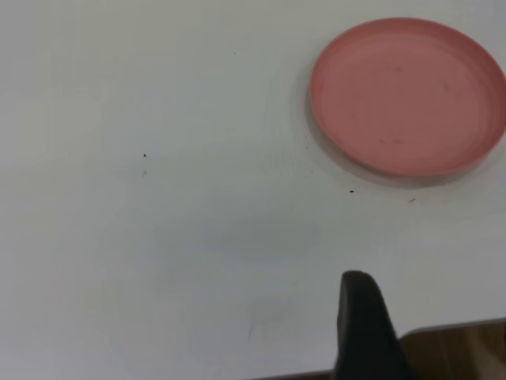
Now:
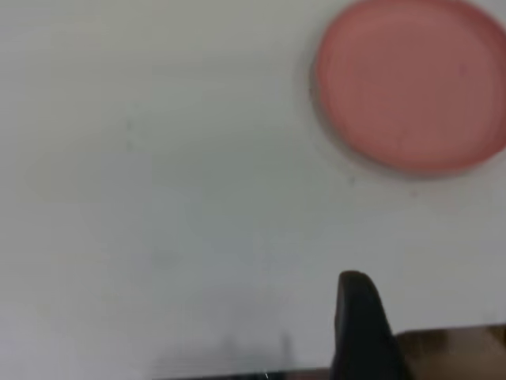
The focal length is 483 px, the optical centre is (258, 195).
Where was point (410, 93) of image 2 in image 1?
[400, 109]
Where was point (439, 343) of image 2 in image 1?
[449, 340]
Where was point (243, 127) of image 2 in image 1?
[245, 149]
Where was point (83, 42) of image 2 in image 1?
[98, 86]
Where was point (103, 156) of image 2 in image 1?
[117, 181]
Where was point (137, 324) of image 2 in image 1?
[149, 334]
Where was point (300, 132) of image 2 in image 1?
[298, 150]
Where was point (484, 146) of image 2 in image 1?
[474, 152]
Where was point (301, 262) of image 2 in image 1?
[307, 267]
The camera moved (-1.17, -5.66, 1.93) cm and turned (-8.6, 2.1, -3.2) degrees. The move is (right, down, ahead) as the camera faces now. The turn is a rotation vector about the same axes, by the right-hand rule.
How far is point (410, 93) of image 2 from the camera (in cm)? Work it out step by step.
In image 1: (400, 109)
Lens distortion: small
Without the rotation = (400, 109) rotated by (8.6, -2.1, 3.2) degrees = (393, 41)
Disparity in y = 41 - 93 = -52 px
Pixels from centre = 41 - 195 = -154 px
Depth = (focal length × move down - pixels from centre × move ahead) / disparity = (483 × (-5.66) - (-154) × 1.93) / (-52) = (-2733.78 - (-297.22)) / (-52) = -2436.56 / (-52) = 46.9 cm
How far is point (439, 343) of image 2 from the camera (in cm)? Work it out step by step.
In image 1: (449, 340)
Lens distortion: small
Without the rotation = (449, 340) rotated by (8.6, -2.1, 3.2) degrees = (417, 272)
Disparity in y = 272 - 343 = -71 px
Pixels from centre = 272 - 195 = 77 px
Depth = (focal length × move down - pixels from centre × move ahead) / disparity = (483 × (-5.66) - 77 × 1.93) / (-71) = (-2733.78 - 148.61) / (-71) = -2882.39 / (-71) = 40.6 cm
